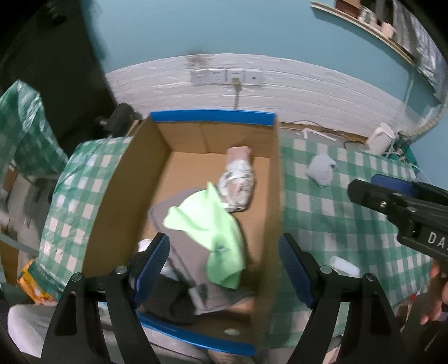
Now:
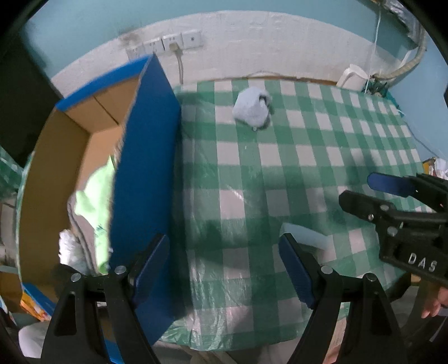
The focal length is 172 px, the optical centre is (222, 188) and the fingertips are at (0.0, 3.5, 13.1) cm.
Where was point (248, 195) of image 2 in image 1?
[314, 234]
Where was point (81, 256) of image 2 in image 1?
[171, 267]
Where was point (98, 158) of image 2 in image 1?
[188, 179]
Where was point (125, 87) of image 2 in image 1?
[238, 128]
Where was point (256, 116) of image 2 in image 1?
[325, 179]
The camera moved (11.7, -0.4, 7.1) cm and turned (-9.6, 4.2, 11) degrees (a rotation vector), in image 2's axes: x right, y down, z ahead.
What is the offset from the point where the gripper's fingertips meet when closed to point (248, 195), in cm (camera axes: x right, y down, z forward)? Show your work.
In image 1: (314, 234)
Lens distortion: too large to triangulate
Depth ≈ 21.1 cm
Right of the camera = (x - centre x) · depth / focal length = (248 - 222) · 21.1 / 172 = 3.2 cm
Down from the camera = (y - centre y) · depth / focal length = (195 - 188) · 21.1 / 172 = 0.9 cm
Offset = (right, down, depth) - fingertips = (3.2, 0.9, 21.1) - (0.0, 3.5, 13.1) = (3.2, -2.6, 8.0) cm
Between the fingers? no
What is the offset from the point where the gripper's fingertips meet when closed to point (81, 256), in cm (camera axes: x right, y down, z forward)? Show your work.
In image 1: (171, 267)
Lens distortion: too large to triangulate
Depth ≈ 15.4 cm
Right of the camera ≈ -18.3 cm
Down from the camera ≈ 8.8 cm
Offset = (right, down, depth) - fingertips = (-18.3, 8.8, 15.4) - (0.0, 3.5, 13.1) = (-18.3, 5.3, 2.3) cm
Between the fingers? no
